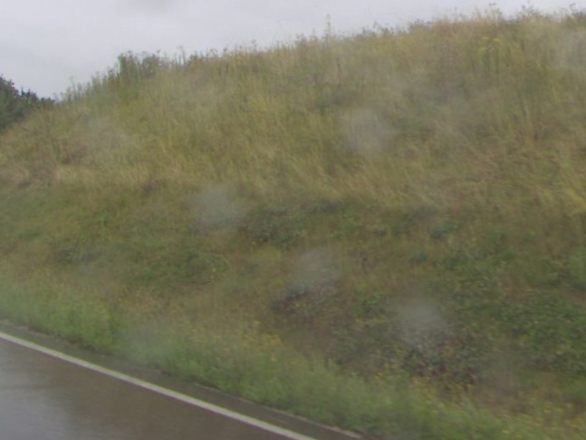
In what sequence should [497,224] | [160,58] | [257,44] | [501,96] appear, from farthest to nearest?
[160,58] → [257,44] → [501,96] → [497,224]

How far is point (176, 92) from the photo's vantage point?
2781 centimetres

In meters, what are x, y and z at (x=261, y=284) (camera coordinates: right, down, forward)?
(-0.43, 0.90, 13.11)

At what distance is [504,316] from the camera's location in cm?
1055

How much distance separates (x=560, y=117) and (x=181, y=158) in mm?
8461

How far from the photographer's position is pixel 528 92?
16168 millimetres

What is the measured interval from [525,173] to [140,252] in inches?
268

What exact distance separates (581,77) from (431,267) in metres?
5.70

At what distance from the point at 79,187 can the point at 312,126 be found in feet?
19.7

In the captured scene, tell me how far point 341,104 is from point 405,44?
241cm

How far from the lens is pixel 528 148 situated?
13866 millimetres

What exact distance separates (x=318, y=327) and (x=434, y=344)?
1733 millimetres

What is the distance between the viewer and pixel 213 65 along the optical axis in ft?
97.0

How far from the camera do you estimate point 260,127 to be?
64.4ft

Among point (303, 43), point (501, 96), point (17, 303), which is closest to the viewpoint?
point (17, 303)

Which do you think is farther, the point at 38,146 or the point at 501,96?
the point at 38,146

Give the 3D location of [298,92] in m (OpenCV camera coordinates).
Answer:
(0.18, -2.77, 20.55)

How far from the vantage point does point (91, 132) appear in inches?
1086

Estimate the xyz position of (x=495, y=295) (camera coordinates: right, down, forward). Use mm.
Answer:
(2552, 908, 10989)

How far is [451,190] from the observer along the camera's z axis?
1366cm

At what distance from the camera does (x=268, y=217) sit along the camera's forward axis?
592 inches
